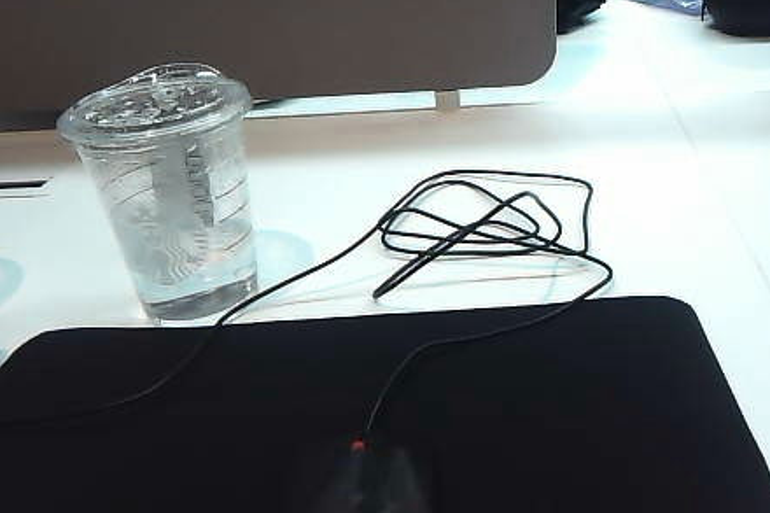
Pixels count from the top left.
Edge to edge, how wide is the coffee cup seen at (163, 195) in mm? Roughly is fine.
76 mm
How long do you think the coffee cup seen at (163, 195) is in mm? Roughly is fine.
137 mm
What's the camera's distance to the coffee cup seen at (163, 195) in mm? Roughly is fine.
400 mm
